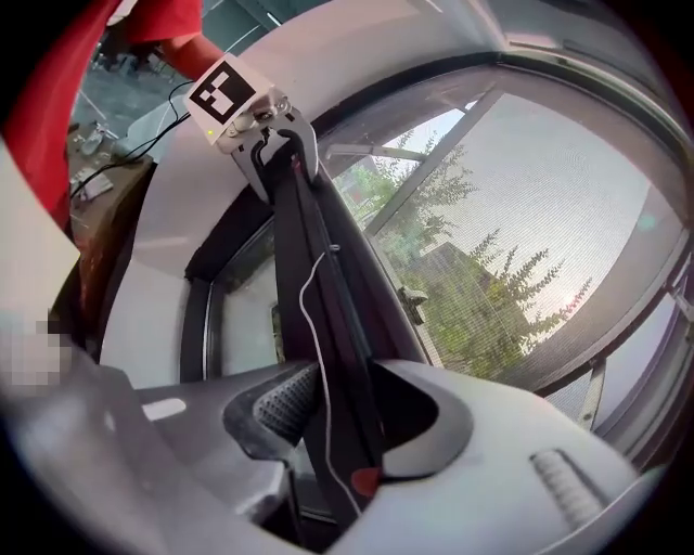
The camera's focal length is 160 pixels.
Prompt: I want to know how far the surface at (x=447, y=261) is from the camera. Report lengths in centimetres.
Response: 41.7 centimetres

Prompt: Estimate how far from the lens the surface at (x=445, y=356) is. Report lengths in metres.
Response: 0.378 metres

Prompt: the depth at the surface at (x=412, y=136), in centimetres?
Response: 38.8 centimetres

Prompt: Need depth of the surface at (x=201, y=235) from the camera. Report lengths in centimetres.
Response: 44.7 centimetres

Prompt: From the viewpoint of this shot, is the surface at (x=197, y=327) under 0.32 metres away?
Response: no

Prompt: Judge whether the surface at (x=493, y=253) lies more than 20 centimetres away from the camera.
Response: yes

